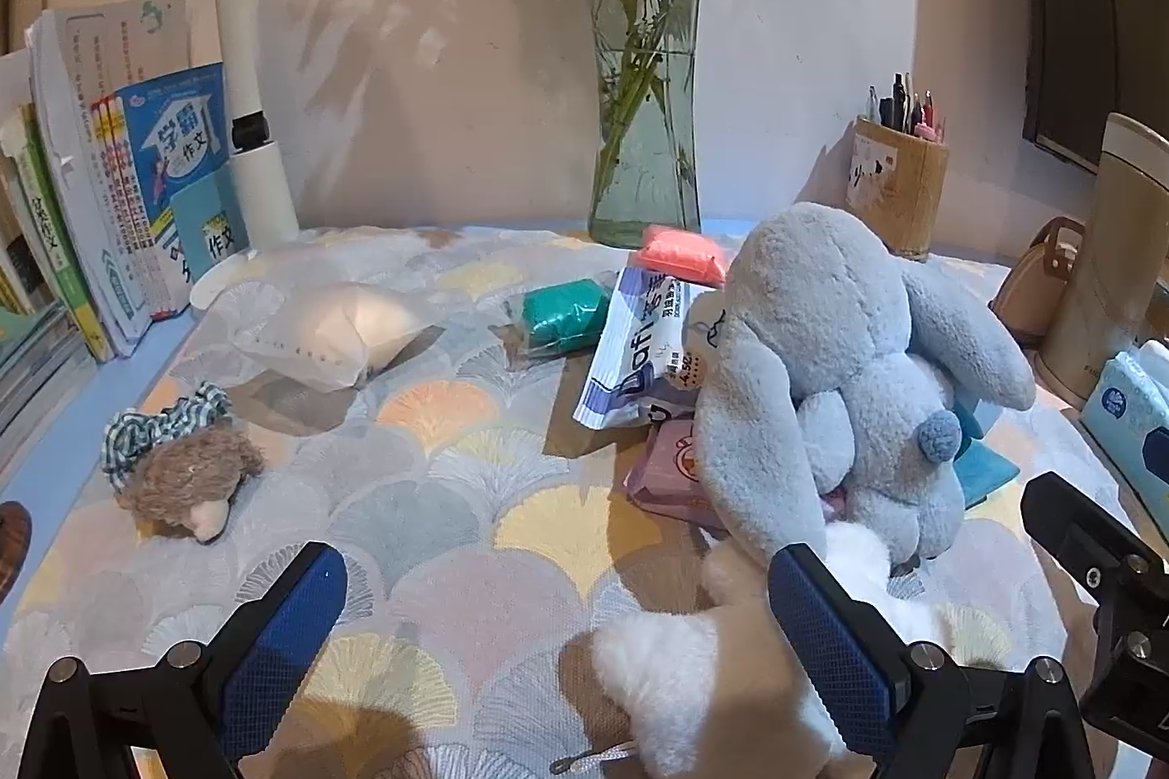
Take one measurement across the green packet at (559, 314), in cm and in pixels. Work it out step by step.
True span ≈ 3.6 cm
Endpoints: (554, 285), (568, 355)
Apparent span = √((568 - 554)² + (355 - 285)²) = 71 px
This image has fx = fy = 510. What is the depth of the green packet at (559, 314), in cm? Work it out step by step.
Distance from the camera = focal length × true span / apparent span = 510 × 3.6 / 71 = 25.9 cm
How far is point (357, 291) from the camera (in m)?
0.233
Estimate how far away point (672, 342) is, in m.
0.185
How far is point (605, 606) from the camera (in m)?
0.150
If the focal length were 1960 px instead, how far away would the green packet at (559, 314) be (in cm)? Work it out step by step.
Distance from the camera = focal length × true span / apparent span = 1960 × 3.6 / 71 = 99.4 cm
